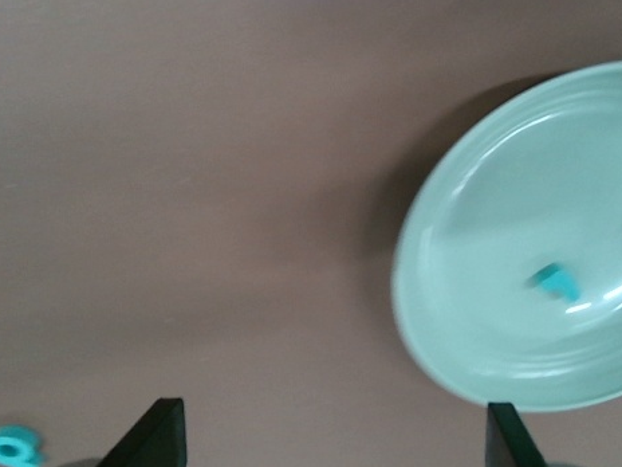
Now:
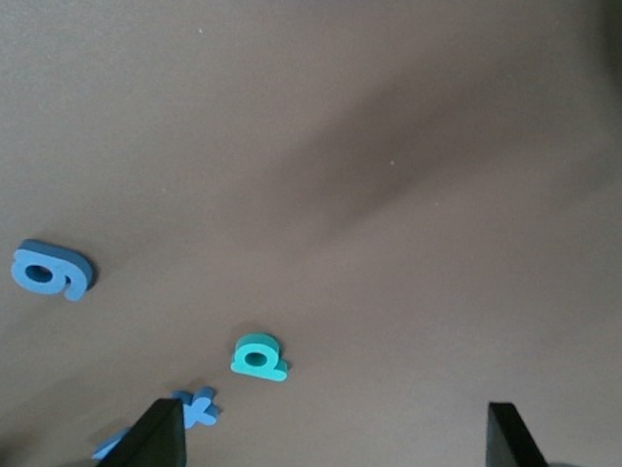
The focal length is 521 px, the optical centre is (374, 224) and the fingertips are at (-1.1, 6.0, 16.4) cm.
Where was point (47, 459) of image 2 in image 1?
out of view
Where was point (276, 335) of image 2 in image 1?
[37, 430]
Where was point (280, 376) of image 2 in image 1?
out of view
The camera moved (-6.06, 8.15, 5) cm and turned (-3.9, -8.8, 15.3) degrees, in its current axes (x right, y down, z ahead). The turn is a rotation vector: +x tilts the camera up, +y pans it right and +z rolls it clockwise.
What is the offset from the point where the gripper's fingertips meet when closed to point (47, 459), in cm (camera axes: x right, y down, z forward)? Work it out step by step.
Same point in image 1: out of view, so can't triangulate
Depth ≈ 31.9 cm
Right of the camera ≈ -20.3 cm
Down from the camera ≈ 14.6 cm
Offset = (right, down, depth) - fingertips = (-20.3, 14.6, 31.9) - (-1.1, 6.0, 16.4) = (-19.2, 8.6, 15.5) cm
Is that point where the fingertips would close? no
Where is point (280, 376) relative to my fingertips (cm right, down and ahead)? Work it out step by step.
Same point in image 1: out of view, so can't triangulate
Depth ≈ 29.3 cm
Right of the camera = (x - centre x) · depth / focal length = (280 - 374) · 29.3 / 521 = -5.3 cm
Down from the camera = (y - centre y) · depth / focal length = (376 - 224) · 29.3 / 521 = 8.5 cm
Offset = (right, down, depth) - fingertips = (-5.3, 8.5, 29.3) - (-1.1, 6.0, 16.4) = (-4.2, 2.5, 12.9) cm
Is that point where the fingertips would close? no
